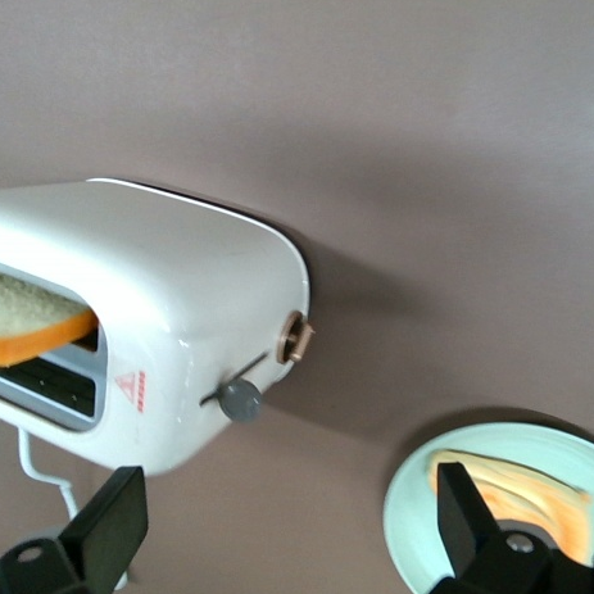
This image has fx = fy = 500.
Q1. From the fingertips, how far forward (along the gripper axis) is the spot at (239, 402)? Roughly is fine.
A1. Something like 10 cm.

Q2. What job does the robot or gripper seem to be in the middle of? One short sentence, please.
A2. It seems to be handling slices of bread around a toaster and a plate.

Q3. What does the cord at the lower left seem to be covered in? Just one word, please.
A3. Plastic

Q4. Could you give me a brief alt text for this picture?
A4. White toaster with bread beside a plated slice

